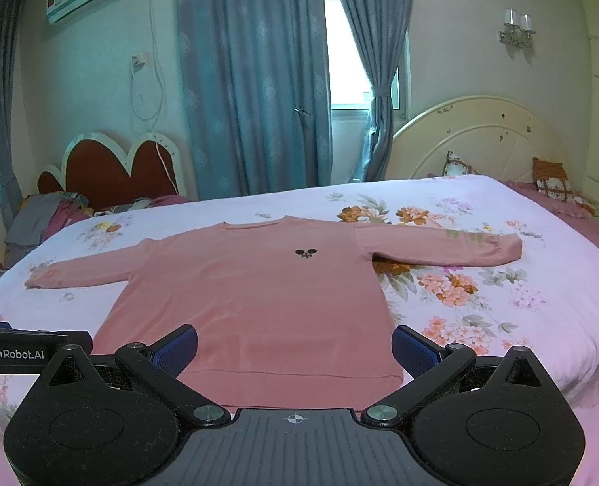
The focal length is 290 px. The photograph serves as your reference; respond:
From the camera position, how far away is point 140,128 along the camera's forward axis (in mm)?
1633

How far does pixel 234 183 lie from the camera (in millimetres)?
1725

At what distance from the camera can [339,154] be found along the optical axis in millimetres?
1731

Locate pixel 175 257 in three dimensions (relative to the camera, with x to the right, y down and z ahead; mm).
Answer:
(-284, 32, 636)

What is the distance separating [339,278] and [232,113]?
1394mm

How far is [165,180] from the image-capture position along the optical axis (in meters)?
1.74

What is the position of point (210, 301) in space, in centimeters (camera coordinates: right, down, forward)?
(-15.3, 10.0, 48.8)

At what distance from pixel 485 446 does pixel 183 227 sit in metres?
0.85

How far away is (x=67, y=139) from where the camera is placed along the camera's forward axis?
1.62 metres

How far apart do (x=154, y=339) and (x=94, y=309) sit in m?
0.19

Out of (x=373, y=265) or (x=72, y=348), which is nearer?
(x=72, y=348)

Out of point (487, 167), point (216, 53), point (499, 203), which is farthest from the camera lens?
point (487, 167)

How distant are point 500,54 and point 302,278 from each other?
212.6 cm

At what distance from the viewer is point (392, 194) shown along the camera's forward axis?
0.88 m

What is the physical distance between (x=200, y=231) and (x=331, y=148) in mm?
1100

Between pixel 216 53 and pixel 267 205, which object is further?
pixel 216 53

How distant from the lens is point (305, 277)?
0.54 meters

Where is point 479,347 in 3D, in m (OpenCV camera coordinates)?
(0.261, 0.147, 0.349)

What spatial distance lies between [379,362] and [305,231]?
412mm

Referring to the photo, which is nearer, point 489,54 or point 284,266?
point 284,266

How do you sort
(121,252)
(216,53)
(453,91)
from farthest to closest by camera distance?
1. (453,91)
2. (216,53)
3. (121,252)

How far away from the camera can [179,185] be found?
1.78m

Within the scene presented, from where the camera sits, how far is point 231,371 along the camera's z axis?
1.155 ft
